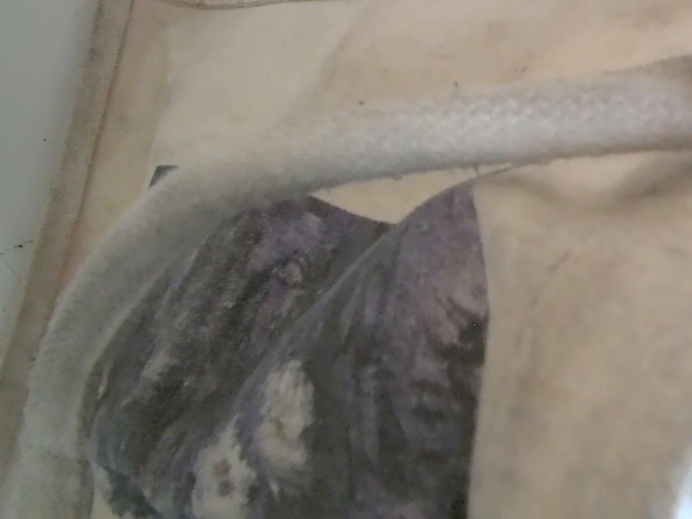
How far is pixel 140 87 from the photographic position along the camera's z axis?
0.283 metres

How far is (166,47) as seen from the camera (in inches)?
11.42

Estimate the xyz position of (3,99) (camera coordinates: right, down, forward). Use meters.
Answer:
(-0.132, -0.061, 0.255)

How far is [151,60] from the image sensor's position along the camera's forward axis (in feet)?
0.940

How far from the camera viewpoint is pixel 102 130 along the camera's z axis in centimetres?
27.3

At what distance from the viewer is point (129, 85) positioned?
280 millimetres

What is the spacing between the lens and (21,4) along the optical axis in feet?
0.857

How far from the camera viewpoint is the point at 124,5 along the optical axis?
11.11 inches

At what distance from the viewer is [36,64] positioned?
0.263 m

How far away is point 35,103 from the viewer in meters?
0.262
